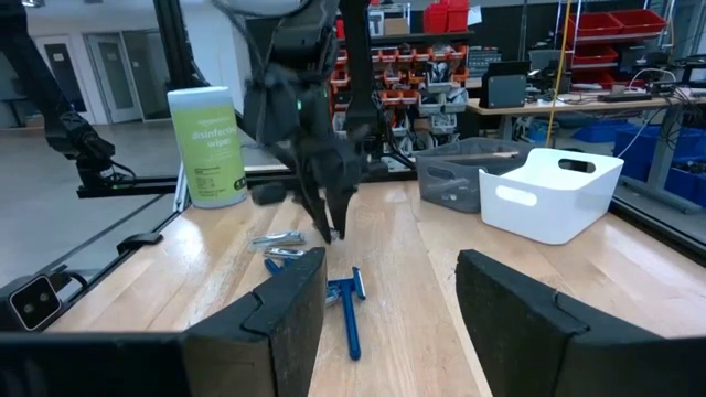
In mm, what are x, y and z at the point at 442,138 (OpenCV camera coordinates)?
(623, -431, 2504)

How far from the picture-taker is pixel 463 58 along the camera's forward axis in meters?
2.367

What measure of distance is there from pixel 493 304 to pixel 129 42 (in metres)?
6.045

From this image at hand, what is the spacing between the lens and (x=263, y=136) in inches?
14.52

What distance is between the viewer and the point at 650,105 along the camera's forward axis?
86.32 inches

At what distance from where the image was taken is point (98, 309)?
39.7cm

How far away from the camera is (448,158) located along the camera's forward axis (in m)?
0.642

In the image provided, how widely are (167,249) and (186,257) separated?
0.049 m

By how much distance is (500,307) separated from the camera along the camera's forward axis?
7.7 centimetres

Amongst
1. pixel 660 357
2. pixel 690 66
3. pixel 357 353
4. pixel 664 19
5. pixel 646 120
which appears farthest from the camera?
pixel 664 19

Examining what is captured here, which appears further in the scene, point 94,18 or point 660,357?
point 94,18

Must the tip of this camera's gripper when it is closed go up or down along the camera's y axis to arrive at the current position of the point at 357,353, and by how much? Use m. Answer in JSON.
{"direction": "down", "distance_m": 0.115}

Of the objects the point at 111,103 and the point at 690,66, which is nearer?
the point at 690,66

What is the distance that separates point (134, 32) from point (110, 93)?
88.6cm

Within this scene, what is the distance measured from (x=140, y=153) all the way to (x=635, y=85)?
450.3 centimetres

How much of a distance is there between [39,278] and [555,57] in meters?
3.263

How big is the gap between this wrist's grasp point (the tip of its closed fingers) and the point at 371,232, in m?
0.431

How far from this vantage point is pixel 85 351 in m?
0.035

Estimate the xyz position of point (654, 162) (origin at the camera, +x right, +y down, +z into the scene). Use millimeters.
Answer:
(2254, -280, 2652)

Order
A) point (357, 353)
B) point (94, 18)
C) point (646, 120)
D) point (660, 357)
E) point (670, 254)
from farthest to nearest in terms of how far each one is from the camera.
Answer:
point (94, 18) > point (646, 120) > point (670, 254) > point (357, 353) > point (660, 357)

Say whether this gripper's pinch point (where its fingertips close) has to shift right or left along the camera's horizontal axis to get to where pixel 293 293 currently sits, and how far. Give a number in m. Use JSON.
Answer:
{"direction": "left", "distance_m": 0.023}

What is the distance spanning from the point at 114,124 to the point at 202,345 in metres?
6.185

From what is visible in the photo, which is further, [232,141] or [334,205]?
[232,141]

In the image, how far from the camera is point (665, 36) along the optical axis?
3689 mm

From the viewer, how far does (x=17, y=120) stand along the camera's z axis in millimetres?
4700

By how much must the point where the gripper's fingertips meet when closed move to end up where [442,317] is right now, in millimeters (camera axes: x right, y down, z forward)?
(78, 97, 245)

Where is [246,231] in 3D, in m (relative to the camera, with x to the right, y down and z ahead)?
(-0.170, 0.049, 0.568)
